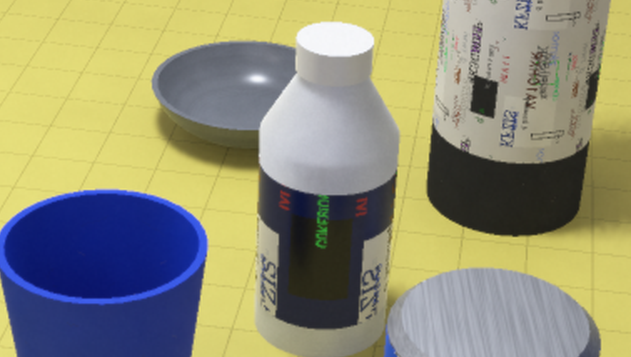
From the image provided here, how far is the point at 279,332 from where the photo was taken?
680mm

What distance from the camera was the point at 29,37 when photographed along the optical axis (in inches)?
36.34

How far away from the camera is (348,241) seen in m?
0.651

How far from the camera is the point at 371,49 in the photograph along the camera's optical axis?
63.1cm

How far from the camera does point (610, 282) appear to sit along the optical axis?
73.7 cm

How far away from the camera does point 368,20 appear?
37.93 inches

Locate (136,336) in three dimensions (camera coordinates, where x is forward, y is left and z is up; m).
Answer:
(0.557, 0.061, -0.053)

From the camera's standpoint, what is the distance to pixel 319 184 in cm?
63.6

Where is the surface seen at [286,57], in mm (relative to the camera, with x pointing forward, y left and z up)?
(873, 15, 64)

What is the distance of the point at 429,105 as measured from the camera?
876 mm

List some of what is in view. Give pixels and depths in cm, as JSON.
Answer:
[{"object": "bowl", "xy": [224, 89], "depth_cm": 86.8}, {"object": "cup", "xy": [104, 349], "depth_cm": 55.6}, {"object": "bottle", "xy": [326, 201], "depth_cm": 64.0}]
